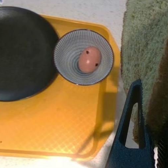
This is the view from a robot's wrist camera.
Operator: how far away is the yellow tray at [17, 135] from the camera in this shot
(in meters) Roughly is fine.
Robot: 0.45m
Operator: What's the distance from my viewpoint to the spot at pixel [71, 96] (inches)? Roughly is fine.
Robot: 18in
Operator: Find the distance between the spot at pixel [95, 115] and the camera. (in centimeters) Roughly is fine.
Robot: 44cm
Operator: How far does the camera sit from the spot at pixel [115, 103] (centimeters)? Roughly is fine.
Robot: 44cm
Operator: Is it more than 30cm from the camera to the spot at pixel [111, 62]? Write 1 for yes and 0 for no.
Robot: 1
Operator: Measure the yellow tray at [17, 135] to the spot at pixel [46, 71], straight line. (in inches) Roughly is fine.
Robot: 5in
